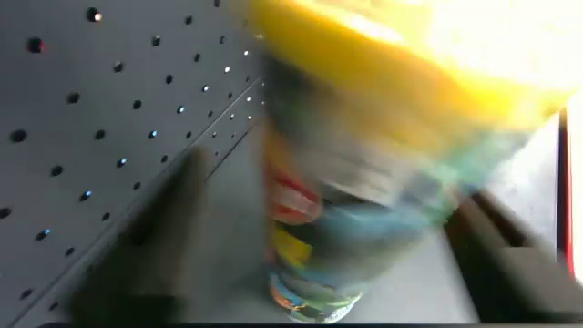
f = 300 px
Which of these is closer to the viewer: the spot at pixel (112, 169) or the spot at pixel (35, 119)?
spot at pixel (35, 119)
Can you tell how far the spot at pixel (521, 160) is from the camera (cm)? Round it. Leave out the unit.
29
In terms of distance from the camera, does the spot at pixel (247, 229) exceed the spot at pixel (46, 188)? Write 1 for yes and 0 for no.
1
